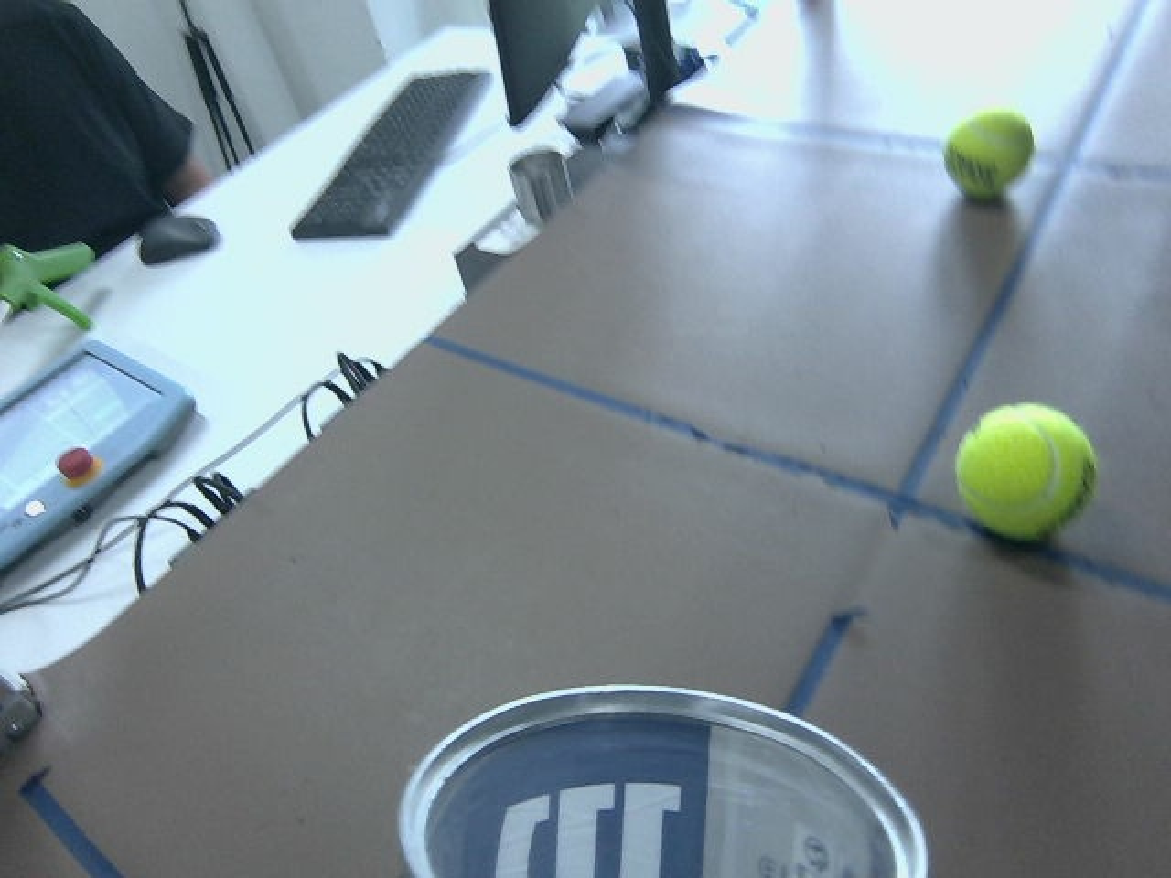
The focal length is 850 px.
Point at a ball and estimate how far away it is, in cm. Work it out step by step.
Pixel: (1027, 461)
Endpoints: (976, 519), (1073, 422)
Apparent span = √((1073 − 976)² + (519 − 422)²) = 137 px
Real span ≈ 7.0 cm
Distance from the camera = focal length × real span ÷ apparent span = 850 × 7.0 ÷ 137 = 43.4 cm
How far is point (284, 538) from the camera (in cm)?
57.3
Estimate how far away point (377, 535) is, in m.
0.56
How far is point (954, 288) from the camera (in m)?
0.64
